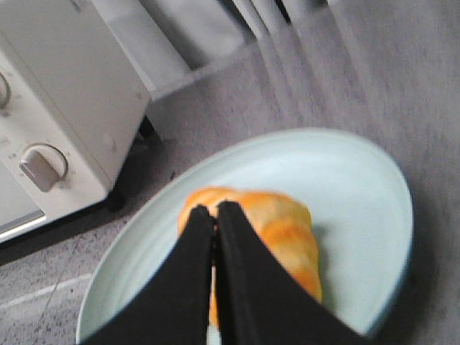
Operator: Left of the end effector or right of it, where's the plate @ (353, 189)?
Robot: right
Operator: lateral delta fingertips to the glossy golden-orange croissant-shaped bread roll @ (280, 219)
In centimetres, please.
Robot: 3.3 right
Operator: Find the distance between the plate @ (353, 189) and the camera. In centimetres, please. Leave out the unit.
Robot: 26.3
Operator: What forward advance puts the fingertips level with the glossy golden-orange croissant-shaped bread roll @ (280, 219)? In centimetres, please. Leave out the unit.
Robot: 9.7
